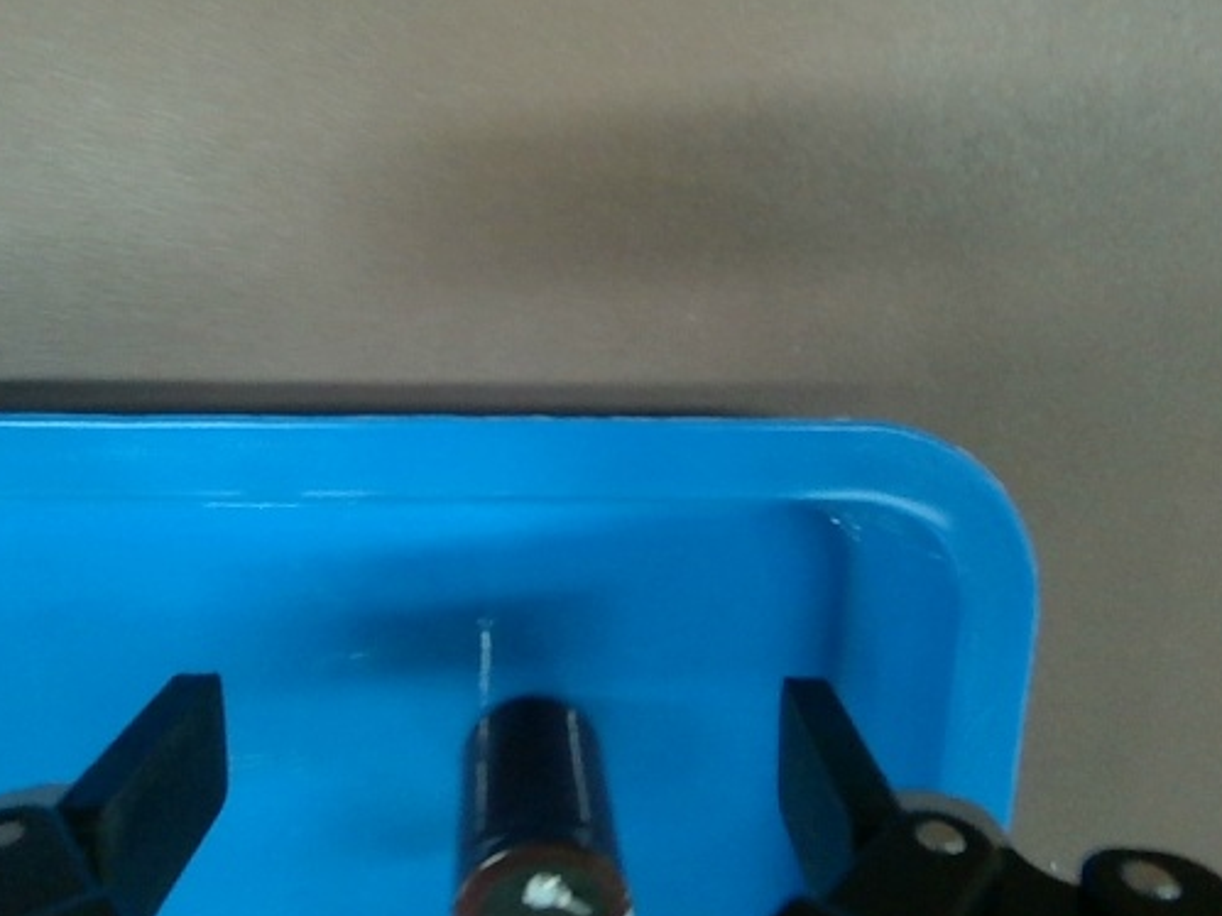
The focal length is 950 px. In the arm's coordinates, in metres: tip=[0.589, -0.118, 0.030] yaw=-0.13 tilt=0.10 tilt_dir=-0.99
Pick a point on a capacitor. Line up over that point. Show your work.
Capacitor: at (542, 816)
Where the gripper would land: (500, 652)
Gap right in the picture ≈ 0.007 m
Gap up in the picture ≈ -0.011 m
Picture right, in the arm's axes = (cos(yaw), sin(yaw)) = (cos(-0.13), sin(-0.13)) = (0.992, -0.130)
Picture up, in the arm's axes = (-sin(yaw), cos(yaw)) = (0.130, 0.992)
Move = gap right × picture right + gap up × picture up = 0.007 × (0.992, -0.130) + (-0.011) × (0.130, 0.992) = (0.006, -0.012) m
Goal = tip + move = (0.589, -0.118) + (0.006, -0.012) = (0.595, -0.130) m
Distance to move = √(0.006² + (-0.012)²) = 0.013 m
Already lined up (within 0.02 m)? 0.013 < 0.02, so yes
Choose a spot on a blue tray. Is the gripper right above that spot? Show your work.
Blue tray: at (64, 584)
Where the gripper would land: (500, 652)
Gap right in the picture ≈ -0.085 m
Gap up in the picture ≈ 0.019 m
Picture right, in the arm's axes = (cos(yaw), sin(yaw)) = (cos(-0.13), sin(-0.13)) = (0.992, -0.130)
Picture up, in the arm's axes = (-sin(yaw), cos(yaw)) = (0.130, 0.992)
Move = gap right × picture right + gap up × picture up = -0.085 × (0.992, -0.130) + 0.019 × (0.130, 0.992) = (-0.082, 0.030) m
Goal = tip + move = (0.589, -0.118) + (-0.082, 0.030) = (0.507, -0.088) m
Distance to move = √((-0.082)² + 0.030²) = 0.087 m
Lined up (within 0.02 m)? 0.087 ≥ 0.02, so no
